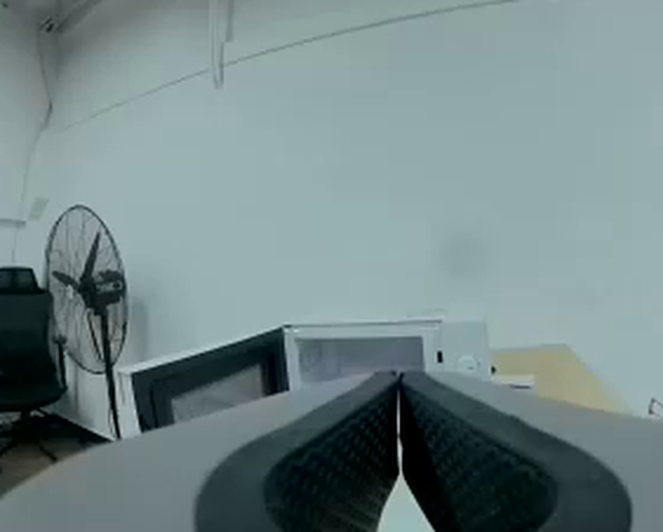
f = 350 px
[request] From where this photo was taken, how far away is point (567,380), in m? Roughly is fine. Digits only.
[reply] 0.8
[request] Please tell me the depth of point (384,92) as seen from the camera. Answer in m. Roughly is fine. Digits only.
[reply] 1.3
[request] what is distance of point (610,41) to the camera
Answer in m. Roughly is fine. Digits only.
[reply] 1.0
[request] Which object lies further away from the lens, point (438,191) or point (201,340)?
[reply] point (201,340)
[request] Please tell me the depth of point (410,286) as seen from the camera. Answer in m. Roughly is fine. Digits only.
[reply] 1.3
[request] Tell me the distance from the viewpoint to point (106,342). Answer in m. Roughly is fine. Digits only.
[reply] 1.6
